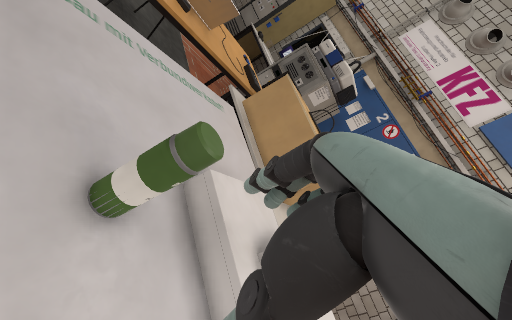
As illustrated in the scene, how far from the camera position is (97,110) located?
49.2 centimetres

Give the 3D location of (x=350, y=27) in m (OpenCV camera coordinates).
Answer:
(1.702, -2.386, 4.682)

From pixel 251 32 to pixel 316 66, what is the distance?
2333 millimetres

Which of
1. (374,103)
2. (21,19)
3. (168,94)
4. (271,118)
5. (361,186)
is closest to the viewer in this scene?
(361,186)

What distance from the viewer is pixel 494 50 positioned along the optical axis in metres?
3.564

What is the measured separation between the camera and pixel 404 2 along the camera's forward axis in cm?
436.9

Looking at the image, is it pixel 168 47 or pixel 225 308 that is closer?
pixel 225 308

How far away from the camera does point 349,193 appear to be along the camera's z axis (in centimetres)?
8.0

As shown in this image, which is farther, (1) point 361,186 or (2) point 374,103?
(2) point 374,103

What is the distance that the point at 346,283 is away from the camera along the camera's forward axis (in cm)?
7.3

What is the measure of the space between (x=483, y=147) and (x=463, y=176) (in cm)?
436.2

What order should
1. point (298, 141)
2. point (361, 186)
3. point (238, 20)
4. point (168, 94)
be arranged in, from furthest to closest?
point (238, 20)
point (298, 141)
point (168, 94)
point (361, 186)

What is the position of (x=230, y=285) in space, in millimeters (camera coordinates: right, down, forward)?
(-50, 245, 507)

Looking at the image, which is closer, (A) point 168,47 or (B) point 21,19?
(B) point 21,19

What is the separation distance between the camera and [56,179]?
1.205 feet

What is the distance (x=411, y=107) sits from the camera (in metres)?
3.779

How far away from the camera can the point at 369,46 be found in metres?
4.429

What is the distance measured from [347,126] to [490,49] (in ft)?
6.869

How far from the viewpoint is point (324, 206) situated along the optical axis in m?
0.077

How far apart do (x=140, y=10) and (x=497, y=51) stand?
4.594 metres

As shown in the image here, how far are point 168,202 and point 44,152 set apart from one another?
0.238m

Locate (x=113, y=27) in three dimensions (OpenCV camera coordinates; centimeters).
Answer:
(-36.5, -33.9, 66.5)

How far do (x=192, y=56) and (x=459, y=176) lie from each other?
12.265ft
